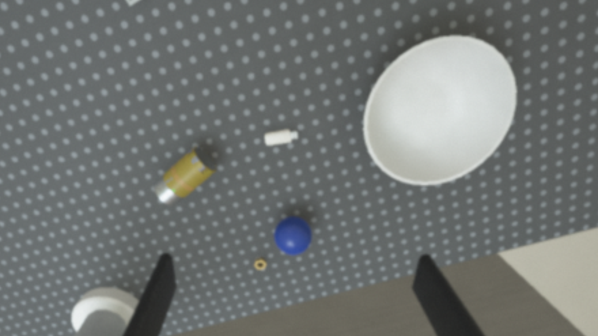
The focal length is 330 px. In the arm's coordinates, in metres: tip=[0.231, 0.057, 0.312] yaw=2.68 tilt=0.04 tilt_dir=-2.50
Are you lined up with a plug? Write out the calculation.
Plug: pixel (280, 136)
Going straight down, the gripper lands at: (277, 133)
Offset right in the picture ≈ 0.004 m
Offset up in the picture ≈ -0.004 m
Picture right, in the arm's axes = (cos(yaw), sin(yaw)) = (cos(2.68), sin(2.68)) = (-0.895, 0.445)
Picture up, in the arm's axes = (-sin(yaw), cos(yaw)) = (-0.445, -0.895)
Move = offset right × picture right + offset up × picture up = 0.004 × (-0.895, 0.445) + (-0.004) × (-0.445, -0.895) = (-0.002, 0.005) m
Target = tip + move = (0.231, 0.057) + (-0.002, 0.005) = (0.229, 0.062) m
Length of the move = √((-0.002)² + 0.005²) = 0.005 m
Lined up (within 0.02 m)? 0.005 < 0.02, so yes
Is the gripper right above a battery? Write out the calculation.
Battery: pixel (185, 176)
Going straight down, the gripper lands at: (277, 133)
Offset right in the picture ≈ -0.093 m
Offset up in the picture ≈ -0.036 m
Picture right, in the arm's axes = (cos(yaw), sin(yaw)) = (cos(2.68), sin(2.68)) = (-0.895, 0.445)
Picture up, in the arm's axes = (-sin(yaw), cos(yaw)) = (-0.445, -0.895)
Move = offset right × picture right + offset up × picture up = -0.093 × (-0.895, 0.445) + (-0.036) × (-0.445, -0.895) = (0.099, -0.009) m
Target = tip + move = (0.231, 0.057) + (0.099, -0.009) = (0.330, 0.048) m
Length of the move = √(0.099² + (-0.009)²) = 0.099 m
Lined up (within 0.02 m)? 0.099 ≥ 0.02, so no
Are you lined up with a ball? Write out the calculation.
Ball: pixel (292, 236)
Going straight down, the gripper lands at: (277, 133)
Offset right in the picture ≈ 0.017 m
Offset up in the picture ≈ -0.103 m
Picture right, in the arm's axes = (cos(yaw), sin(yaw)) = (cos(2.68), sin(2.68)) = (-0.895, 0.445)
Picture up, in the arm's axes = (-sin(yaw), cos(yaw)) = (-0.445, -0.895)
Move = offset right × picture right + offset up × picture up = 0.017 × (-0.895, 0.445) + (-0.103) × (-0.445, -0.895) = (0.031, 0.100) m
Target = tip + move = (0.231, 0.057) + (0.031, 0.100) = (0.262, 0.157) m
Length of the move = √(0.031² + 0.100²) = 0.105 m
Lined up (within 0.02 m)? 0.105 ≥ 0.02, so no
